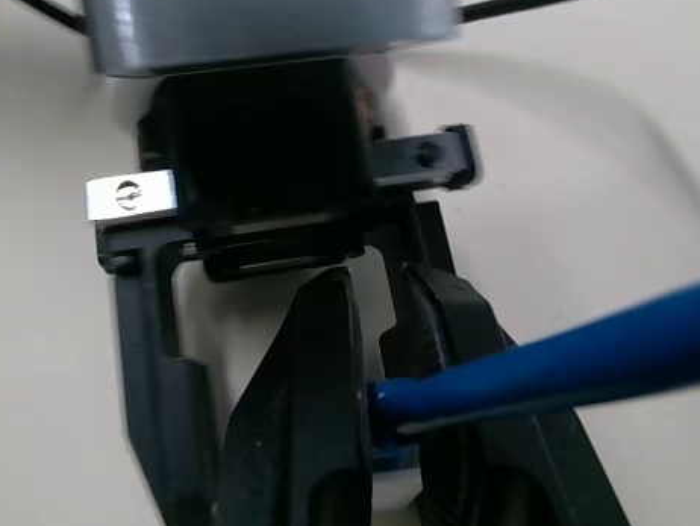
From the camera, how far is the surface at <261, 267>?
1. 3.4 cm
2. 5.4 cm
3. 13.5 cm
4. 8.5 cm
3
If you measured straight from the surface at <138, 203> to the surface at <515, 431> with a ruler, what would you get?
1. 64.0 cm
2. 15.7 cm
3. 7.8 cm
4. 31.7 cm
3
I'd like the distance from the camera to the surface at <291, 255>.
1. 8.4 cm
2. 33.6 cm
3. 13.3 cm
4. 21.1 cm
3
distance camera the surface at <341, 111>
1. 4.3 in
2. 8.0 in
1
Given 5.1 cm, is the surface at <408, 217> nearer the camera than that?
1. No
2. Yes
1
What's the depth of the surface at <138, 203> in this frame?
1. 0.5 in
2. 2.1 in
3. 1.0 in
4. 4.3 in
4
